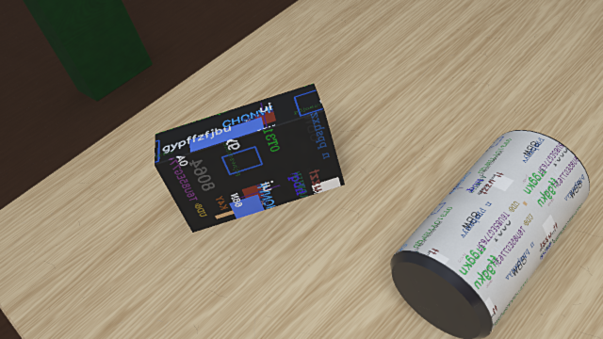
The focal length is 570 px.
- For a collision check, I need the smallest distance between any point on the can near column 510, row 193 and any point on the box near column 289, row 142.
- 10 centimeters
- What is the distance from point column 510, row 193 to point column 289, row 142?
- 16 centimeters
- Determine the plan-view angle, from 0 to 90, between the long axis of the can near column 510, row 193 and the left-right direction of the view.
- 47°
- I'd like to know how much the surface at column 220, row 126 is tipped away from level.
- 0°
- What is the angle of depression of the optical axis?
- 41°
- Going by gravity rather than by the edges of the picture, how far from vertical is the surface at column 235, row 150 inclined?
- 0°
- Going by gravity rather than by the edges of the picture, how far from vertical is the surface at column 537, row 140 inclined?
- 86°
